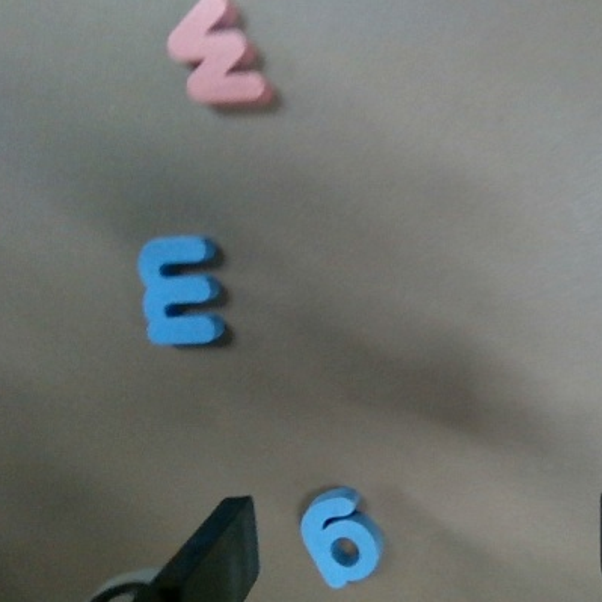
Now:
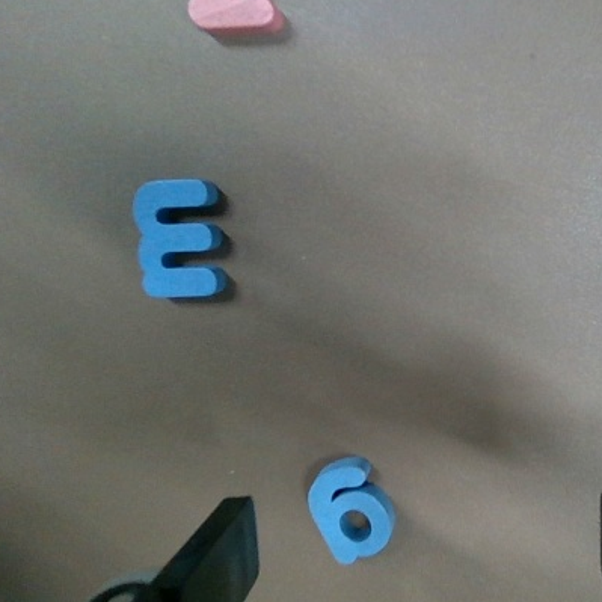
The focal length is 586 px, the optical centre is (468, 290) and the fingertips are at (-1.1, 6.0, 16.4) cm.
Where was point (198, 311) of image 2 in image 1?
[198, 356]
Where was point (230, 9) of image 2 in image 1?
[225, 85]
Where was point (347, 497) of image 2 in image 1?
[338, 525]
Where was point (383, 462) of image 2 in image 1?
[372, 491]
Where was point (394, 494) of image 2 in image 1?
[383, 519]
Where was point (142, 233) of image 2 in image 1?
[146, 286]
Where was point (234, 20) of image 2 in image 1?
[229, 94]
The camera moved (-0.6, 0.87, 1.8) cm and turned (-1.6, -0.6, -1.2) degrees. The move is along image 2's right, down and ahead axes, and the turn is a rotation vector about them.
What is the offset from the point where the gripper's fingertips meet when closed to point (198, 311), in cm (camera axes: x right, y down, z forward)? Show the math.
Same point in image 1: (198, 356)
Lens distortion: small
Without the rotation = (198, 356) rotated by (1.6, 0.6, 1.2) degrees = (205, 334)
Shift in y = 334 - 311 = 23 px
Pixels from centre = 334 - 290 = 44 px
Depth = (focal length × move down - pixels from centre × move ahead) / shift = (586 × 0.87 - 44 × 1.8) / 23 = (509.82 - 79.2) / 23 = 430.62 / 23 = 18.7 cm
Right of the camera = (x - centre x) × depth / focal length = (198 - 468) × 18.7 / 586 = -8.6 cm
Down from the camera = (y - centre y) × depth / focal length = (311 - 290) × 18.7 / 586 = 0.7 cm
Offset = (right, down, depth) - fingertips = (-8.6, 0.7, 18.7) - (-1.1, 6.0, 16.4) = (-7.5, -5.3, 2.3) cm
Would the fingertips close on that exact spot? no
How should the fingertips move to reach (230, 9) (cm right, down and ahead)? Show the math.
Same point in image 1: (225, 85)
Lens distortion: small
Without the rotation = (225, 85) rotated by (1.6, 0.6, 1.2) degrees = (234, 62)
Shift in y = 62 - 9 = 53 px
Pixels from centre = 62 - 290 = -228 px
Depth = (focal length × move down - pixels from centre × move ahead) / shift = (586 × 0.87 - (-228) × 1.8) / 53 = (509.82 - (-410.4)) / 53 = 920.22 / 53 = 17.4 cm
Right of the camera = (x - centre x) × depth / focal length = (230 - 468) × 17.4 / 586 = -7.1 cm
Down from the camera = (y - centre y) × depth / focal length = (9 - 290) × 17.4 / 586 = -8.3 cm
Offset = (right, down, depth) - fingertips = (-7.1, -8.3, 17.4) - (-1.1, 6.0, 16.4) = (-6.0, -14.3, 1.0) cm
Would the fingertips close on that exact spot? no
